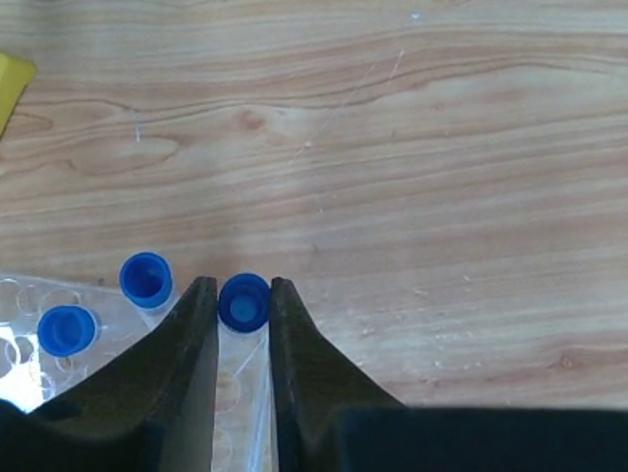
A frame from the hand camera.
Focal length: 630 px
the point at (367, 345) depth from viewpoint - 250 millimetres
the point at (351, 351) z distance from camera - 249 millimetres
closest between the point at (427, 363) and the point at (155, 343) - The point at (155, 343)
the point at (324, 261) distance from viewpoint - 251 millimetres
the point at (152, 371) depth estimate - 90 millimetres
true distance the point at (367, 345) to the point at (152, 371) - 167 millimetres
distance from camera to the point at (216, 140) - 251 millimetres
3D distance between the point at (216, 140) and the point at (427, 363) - 122 millimetres
